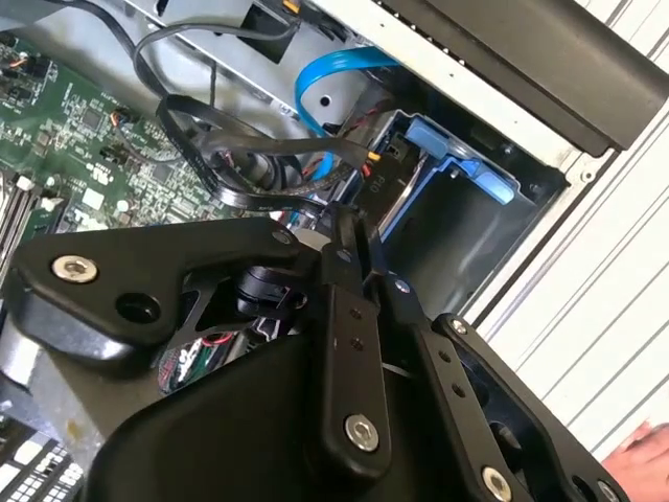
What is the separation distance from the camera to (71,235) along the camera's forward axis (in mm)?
77

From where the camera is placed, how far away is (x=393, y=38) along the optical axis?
136 millimetres

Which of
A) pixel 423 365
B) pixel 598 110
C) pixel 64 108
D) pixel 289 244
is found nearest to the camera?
pixel 423 365

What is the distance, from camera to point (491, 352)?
11.1cm

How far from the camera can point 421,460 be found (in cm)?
7.3

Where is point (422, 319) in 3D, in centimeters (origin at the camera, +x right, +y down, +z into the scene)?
(2.4, 1.9, 11.3)

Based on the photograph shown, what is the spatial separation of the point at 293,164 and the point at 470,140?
0.521 ft

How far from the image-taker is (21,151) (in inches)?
11.83

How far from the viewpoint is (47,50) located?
29.0cm

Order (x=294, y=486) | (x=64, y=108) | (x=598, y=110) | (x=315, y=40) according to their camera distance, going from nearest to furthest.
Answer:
(x=294, y=486) < (x=598, y=110) < (x=315, y=40) < (x=64, y=108)

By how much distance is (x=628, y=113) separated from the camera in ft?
0.458

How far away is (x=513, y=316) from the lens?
1.140 feet

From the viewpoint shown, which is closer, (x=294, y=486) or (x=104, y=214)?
(x=294, y=486)

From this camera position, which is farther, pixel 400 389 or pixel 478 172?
pixel 478 172

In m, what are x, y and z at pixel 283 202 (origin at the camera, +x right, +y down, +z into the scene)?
(-0.019, -0.018, 0.163)

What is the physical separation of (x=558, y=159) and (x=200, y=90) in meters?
0.246

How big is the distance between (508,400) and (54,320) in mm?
94

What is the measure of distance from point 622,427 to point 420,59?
410 mm

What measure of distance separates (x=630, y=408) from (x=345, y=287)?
1.317 ft

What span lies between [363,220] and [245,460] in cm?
10.5

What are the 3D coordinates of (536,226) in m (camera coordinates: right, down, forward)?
(0.077, -0.009, 0.156)

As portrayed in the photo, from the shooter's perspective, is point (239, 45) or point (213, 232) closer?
point (213, 232)

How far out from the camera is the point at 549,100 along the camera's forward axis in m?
0.140
